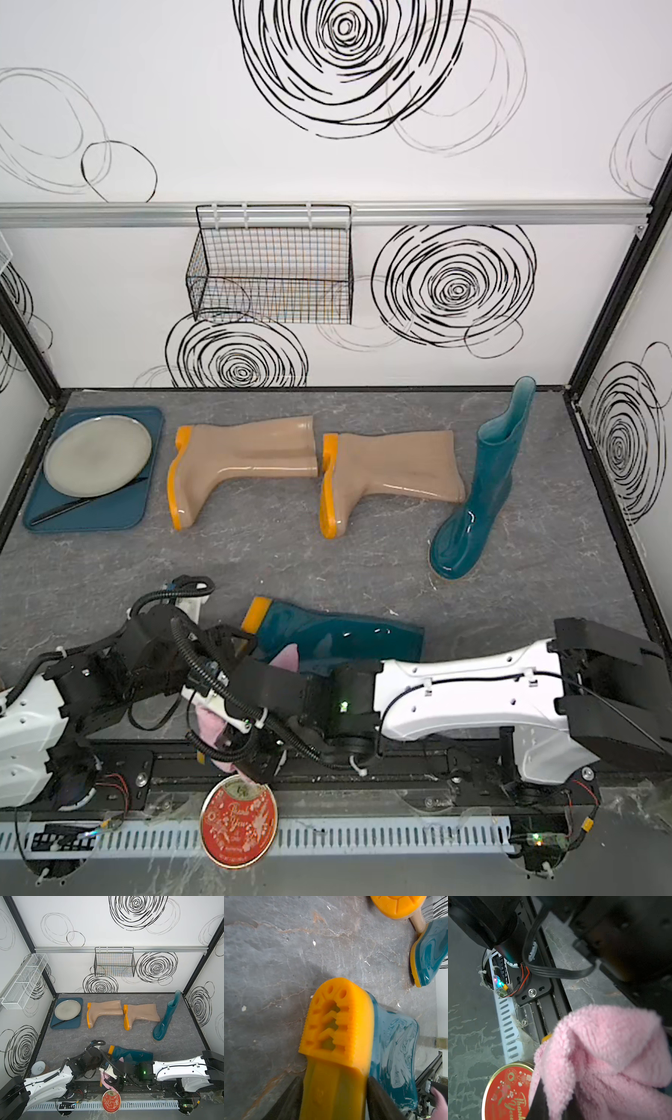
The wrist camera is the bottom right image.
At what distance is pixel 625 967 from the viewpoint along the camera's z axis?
7.3 cm

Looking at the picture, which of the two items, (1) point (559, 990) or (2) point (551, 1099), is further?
(1) point (559, 990)

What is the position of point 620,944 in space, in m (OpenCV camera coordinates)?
(0.030, -0.030, 0.064)

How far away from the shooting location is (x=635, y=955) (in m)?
0.066

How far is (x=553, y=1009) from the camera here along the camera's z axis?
211 mm

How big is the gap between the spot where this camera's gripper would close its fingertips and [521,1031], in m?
0.137

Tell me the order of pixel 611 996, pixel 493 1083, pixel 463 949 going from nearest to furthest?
pixel 493 1083 < pixel 611 996 < pixel 463 949

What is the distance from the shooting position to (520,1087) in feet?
0.502

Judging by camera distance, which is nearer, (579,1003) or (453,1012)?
(579,1003)

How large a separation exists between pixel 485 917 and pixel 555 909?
4.32 inches

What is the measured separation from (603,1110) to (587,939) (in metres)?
0.087

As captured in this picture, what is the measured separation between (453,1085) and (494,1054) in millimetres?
104

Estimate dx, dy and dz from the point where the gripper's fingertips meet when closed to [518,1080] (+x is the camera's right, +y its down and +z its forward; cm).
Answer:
(-5.3, 3.4, 6.1)

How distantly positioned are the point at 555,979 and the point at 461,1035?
0.224 metres

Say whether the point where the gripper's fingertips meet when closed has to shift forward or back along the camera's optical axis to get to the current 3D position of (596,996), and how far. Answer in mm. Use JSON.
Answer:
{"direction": "forward", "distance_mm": 104}

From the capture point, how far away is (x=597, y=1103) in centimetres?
8.1

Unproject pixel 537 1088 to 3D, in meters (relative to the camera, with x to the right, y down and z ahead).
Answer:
(-0.013, 0.043, 0.071)

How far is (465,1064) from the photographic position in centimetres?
23.2

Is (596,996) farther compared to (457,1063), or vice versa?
(457,1063)

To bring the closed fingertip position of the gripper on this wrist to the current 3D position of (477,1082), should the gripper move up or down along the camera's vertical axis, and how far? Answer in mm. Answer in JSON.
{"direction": "down", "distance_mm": 73}

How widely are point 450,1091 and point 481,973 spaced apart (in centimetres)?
22.8

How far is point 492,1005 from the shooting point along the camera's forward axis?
9.73 inches

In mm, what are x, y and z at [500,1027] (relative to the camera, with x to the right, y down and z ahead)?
(-111, 34, 230)

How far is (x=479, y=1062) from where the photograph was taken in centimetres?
22.5

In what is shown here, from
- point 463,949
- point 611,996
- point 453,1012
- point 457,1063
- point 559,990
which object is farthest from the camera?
point 463,949

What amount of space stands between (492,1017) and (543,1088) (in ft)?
0.694

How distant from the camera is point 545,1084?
69 millimetres
